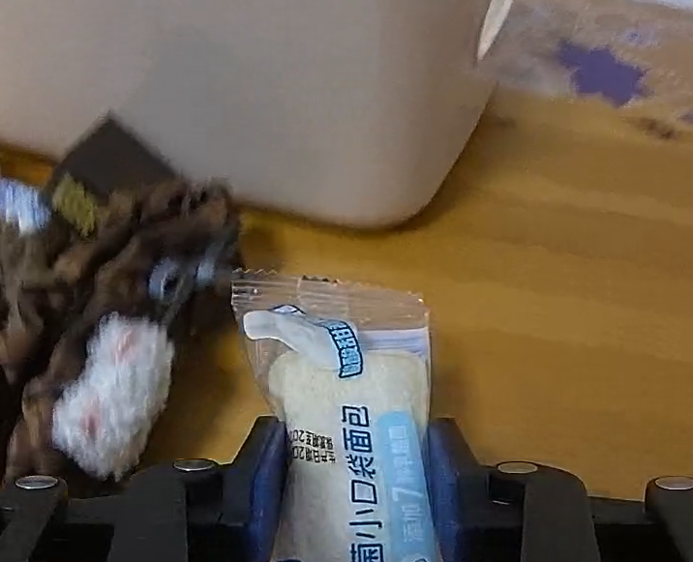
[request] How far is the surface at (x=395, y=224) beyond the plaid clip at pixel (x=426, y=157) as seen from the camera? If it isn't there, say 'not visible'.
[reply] not visible
[request] Depth of the surface at (x=652, y=558) from the viewer?
[reply] around 8.2 centimeters
[request] Estimate the real-world distance between the surface at (x=662, y=558) and the container at pixel (x=208, y=28). If it isn't there, say 'not visible'.
[reply] around 20.8 centimeters
[request] Find the packaged bread snack. Give the pixel, then the depth in cm. If it isn't there, say 'not visible'.
[reply] (x=348, y=425), 13.2 centimeters
